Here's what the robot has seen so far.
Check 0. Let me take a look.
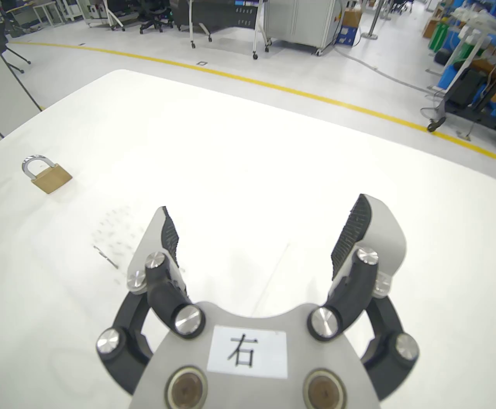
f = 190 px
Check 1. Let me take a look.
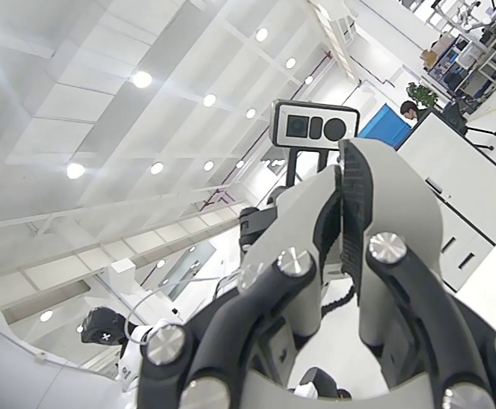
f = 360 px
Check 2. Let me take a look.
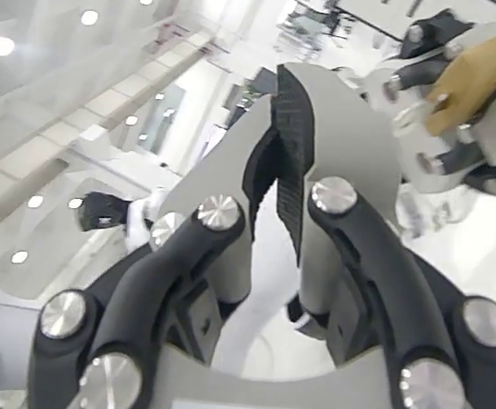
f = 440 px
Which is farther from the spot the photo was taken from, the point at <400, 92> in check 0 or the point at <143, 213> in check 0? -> point at <400, 92> in check 0
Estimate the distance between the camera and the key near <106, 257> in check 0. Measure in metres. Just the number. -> 0.217
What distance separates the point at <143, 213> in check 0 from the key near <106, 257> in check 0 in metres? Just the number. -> 0.070
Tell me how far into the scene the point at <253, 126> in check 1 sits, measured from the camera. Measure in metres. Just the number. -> 7.033
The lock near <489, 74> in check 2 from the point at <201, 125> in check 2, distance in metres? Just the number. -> 6.973
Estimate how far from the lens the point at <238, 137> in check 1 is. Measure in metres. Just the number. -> 6.992
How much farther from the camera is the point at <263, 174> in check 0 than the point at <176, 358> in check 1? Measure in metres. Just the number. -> 0.207
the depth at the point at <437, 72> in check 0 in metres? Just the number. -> 2.005
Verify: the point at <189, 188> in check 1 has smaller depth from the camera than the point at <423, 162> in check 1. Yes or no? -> No.
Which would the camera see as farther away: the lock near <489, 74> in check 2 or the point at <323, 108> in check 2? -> lock near <489, 74> in check 2
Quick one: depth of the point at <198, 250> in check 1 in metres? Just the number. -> 6.894
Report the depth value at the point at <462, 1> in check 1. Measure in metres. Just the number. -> 5.042
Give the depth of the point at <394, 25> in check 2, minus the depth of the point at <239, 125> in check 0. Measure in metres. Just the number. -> 1.462
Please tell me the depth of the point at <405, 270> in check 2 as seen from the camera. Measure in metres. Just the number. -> 0.077
